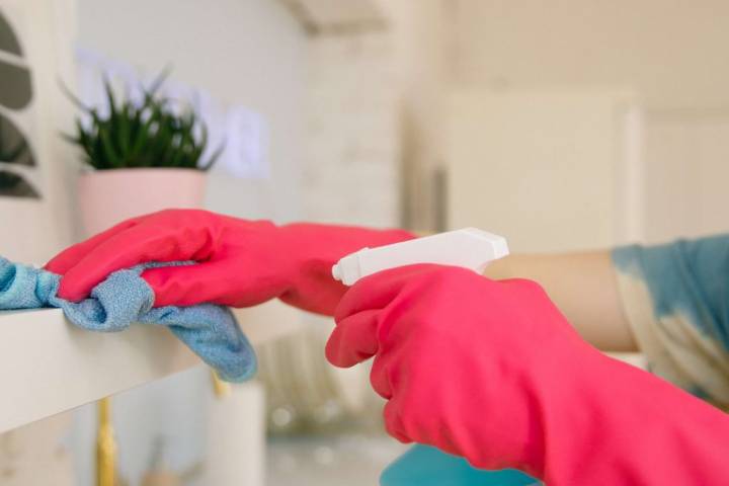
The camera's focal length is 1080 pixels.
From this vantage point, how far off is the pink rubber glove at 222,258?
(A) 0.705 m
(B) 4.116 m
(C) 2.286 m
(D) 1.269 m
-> (A)
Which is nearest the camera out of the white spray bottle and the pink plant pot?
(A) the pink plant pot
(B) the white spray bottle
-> (B)
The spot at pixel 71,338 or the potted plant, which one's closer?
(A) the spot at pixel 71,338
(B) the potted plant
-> (A)
